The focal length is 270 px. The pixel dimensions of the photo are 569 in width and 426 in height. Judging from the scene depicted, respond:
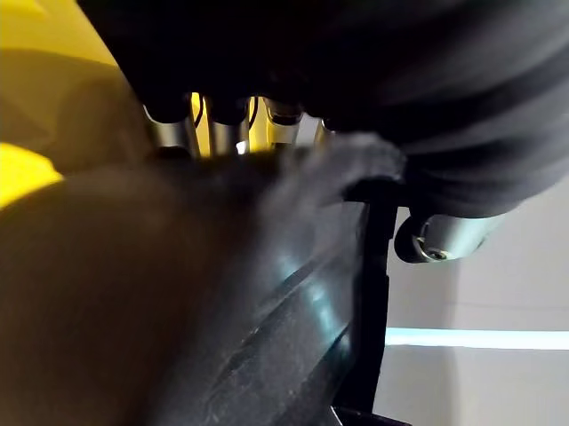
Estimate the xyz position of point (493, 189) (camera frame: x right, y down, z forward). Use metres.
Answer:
(0.046, -0.007, 0.061)

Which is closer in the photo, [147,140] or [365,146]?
[365,146]

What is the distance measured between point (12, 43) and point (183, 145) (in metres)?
0.111

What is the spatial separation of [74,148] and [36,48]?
0.084m

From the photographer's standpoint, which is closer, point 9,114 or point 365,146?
point 365,146

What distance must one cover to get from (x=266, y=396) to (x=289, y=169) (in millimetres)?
58

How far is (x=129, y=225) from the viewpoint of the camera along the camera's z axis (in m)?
0.073

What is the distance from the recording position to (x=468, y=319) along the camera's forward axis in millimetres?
567

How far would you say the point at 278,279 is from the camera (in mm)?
71

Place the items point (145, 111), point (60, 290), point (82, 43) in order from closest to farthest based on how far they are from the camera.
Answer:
point (60, 290), point (145, 111), point (82, 43)

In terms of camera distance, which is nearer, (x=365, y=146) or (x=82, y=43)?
(x=365, y=146)

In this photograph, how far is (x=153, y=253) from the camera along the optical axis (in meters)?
0.068

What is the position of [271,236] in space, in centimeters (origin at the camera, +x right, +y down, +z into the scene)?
(-0.5, 0.4, 7.3)

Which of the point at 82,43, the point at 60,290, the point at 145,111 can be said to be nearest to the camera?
the point at 60,290

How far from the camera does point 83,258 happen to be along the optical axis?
6.5cm

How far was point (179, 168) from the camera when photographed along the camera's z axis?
85 mm

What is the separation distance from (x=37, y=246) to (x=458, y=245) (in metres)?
0.116

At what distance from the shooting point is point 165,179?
0.272 ft

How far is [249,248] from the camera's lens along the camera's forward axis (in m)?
0.070

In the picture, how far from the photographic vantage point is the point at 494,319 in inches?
21.82

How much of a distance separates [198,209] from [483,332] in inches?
27.04

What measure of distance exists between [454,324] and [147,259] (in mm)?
672

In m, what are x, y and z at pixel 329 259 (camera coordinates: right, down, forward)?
(0.012, 0.011, 0.081)
